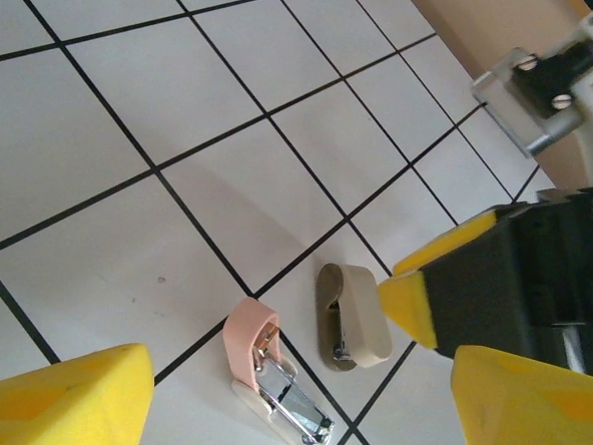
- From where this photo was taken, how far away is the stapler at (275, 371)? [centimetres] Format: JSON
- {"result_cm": 21.2}
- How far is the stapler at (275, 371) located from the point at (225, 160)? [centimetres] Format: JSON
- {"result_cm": 14.0}
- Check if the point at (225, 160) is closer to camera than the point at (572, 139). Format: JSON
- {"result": true}
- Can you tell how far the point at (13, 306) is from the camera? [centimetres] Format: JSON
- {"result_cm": 18.8}
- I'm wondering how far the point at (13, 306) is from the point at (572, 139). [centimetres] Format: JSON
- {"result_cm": 58.5}
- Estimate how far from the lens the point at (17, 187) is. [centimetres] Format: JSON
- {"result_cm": 20.7}
